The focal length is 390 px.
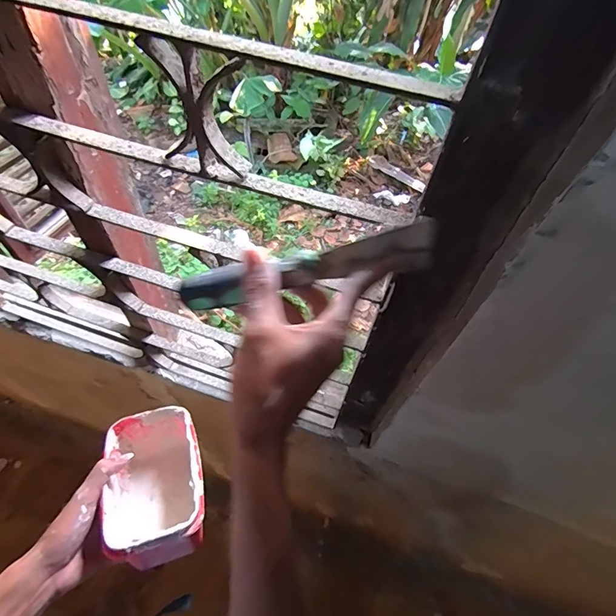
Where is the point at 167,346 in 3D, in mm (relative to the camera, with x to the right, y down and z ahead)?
(-245, 67, 675)

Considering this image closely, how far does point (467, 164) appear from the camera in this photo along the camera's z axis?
10.15 inches

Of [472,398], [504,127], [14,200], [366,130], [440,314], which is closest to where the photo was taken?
[504,127]

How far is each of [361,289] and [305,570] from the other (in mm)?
1392

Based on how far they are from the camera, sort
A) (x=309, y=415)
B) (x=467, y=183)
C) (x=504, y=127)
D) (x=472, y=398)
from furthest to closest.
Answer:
(x=309, y=415)
(x=472, y=398)
(x=467, y=183)
(x=504, y=127)

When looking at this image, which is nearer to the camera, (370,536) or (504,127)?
(504,127)

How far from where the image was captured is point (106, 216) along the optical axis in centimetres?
42.6

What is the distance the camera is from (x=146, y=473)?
0.509 meters

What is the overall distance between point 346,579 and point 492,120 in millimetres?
1508

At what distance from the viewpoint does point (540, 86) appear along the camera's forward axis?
0.218m

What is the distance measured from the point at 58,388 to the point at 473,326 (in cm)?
164.4

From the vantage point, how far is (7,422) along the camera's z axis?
1.592 meters

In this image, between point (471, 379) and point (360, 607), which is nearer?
point (471, 379)

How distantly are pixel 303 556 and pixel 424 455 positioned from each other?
953mm

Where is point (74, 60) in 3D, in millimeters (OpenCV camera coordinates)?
(-225, -238, 373)

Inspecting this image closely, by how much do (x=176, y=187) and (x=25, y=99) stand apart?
96.07 inches

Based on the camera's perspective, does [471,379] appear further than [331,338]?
Yes

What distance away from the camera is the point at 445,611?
128.5 centimetres

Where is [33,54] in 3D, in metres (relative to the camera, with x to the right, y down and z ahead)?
(-0.238, -0.219, 0.334)

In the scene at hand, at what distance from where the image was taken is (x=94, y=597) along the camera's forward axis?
1212mm

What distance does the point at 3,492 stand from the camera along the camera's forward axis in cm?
146.2

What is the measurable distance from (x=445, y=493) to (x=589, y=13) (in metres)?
0.809

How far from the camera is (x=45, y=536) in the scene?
1.248 feet
